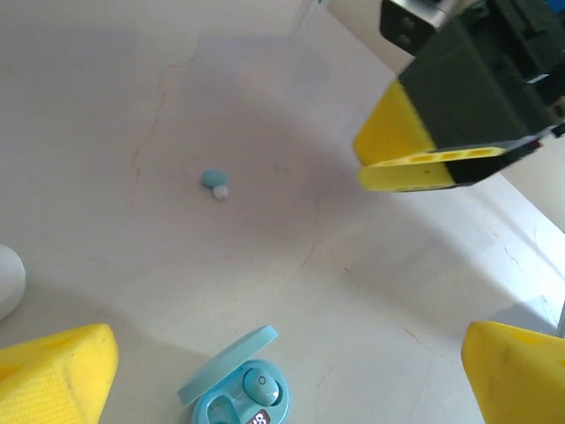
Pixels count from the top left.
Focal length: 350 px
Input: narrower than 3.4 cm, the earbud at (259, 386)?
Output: Yes.
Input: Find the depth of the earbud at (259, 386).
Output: Somewhere near 19.0 cm.
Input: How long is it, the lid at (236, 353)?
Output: I'd put the lid at (236, 353) at 5.4 cm.
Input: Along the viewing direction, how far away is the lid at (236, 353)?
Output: The depth is 16.7 cm.
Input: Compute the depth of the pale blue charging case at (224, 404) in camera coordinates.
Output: The camera is 18.3 cm from the pale blue charging case at (224, 404).
